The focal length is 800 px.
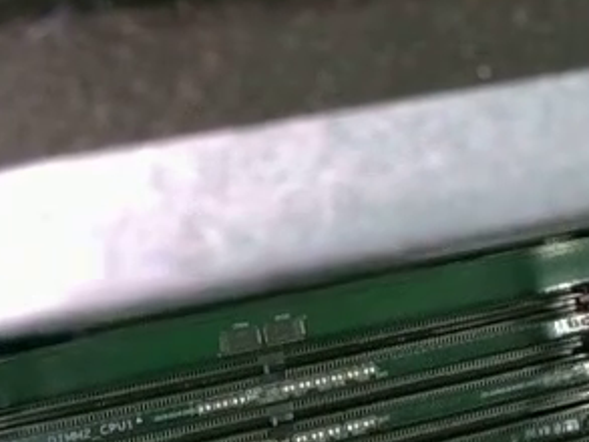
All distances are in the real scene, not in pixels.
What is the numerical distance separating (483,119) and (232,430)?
15.0 centimetres

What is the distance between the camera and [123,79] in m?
0.03

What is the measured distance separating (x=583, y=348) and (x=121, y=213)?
161mm

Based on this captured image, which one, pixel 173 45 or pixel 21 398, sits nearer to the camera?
pixel 173 45

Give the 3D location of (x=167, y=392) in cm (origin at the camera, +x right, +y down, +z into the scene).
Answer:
(-2.5, 3.4, 17.1)

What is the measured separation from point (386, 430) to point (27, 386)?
0.237 ft

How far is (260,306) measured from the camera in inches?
6.87

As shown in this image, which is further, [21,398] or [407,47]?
[21,398]

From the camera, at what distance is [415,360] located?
171mm

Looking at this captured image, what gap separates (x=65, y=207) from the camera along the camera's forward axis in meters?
0.03

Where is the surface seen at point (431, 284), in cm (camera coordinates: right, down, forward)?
(3.0, 1.4, 17.4)

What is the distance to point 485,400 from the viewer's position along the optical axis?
0.17 m

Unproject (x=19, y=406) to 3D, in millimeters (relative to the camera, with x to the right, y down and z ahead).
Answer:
(-53, 36, 171)

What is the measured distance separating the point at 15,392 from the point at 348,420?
6.6cm

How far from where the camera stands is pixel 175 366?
0.17m

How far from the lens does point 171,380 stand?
172mm

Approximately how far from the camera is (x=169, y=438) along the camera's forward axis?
0.17m

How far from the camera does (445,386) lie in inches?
6.69
